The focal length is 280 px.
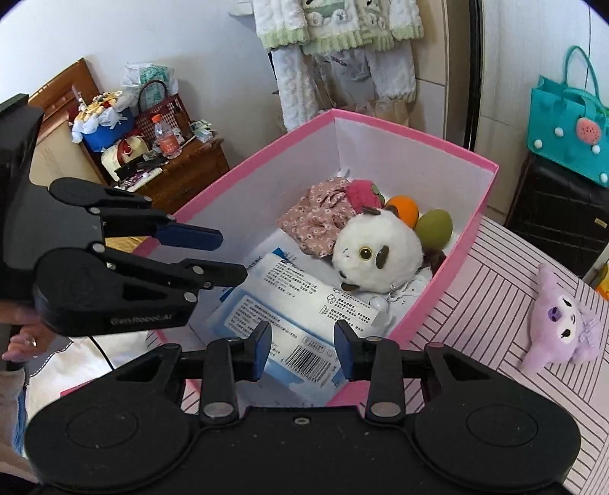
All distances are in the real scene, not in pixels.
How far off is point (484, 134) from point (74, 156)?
150.7 centimetres

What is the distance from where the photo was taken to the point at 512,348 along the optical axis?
0.675 feet

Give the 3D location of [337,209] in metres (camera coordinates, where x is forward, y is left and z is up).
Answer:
(0.280, -0.037, 0.056)

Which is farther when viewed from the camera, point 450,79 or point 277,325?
point 450,79

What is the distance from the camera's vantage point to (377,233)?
22.8 cm

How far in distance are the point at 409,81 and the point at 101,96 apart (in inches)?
46.72

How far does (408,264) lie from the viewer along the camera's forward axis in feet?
0.771

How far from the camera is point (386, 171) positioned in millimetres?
311

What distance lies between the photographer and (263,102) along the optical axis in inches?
50.76

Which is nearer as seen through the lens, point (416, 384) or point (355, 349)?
point (355, 349)

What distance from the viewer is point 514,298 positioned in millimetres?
234

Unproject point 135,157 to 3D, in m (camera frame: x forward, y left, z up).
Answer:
(0.873, 0.617, 0.399)

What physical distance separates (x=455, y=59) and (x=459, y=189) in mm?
971

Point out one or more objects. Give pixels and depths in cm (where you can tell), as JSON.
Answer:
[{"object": "purple plush", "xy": [561, 318]}, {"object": "tissue pack", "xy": [300, 304], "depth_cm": 24.1}, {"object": "striped cover", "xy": [475, 289], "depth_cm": 25.2}, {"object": "pink box", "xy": [427, 306]}, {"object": "white plush", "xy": [376, 259], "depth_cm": 22.5}]

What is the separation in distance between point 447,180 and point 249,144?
53.22 inches

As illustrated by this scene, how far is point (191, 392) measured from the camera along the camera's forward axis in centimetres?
24.6

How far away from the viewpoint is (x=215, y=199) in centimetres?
25.7

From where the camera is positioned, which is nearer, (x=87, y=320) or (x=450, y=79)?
(x=87, y=320)
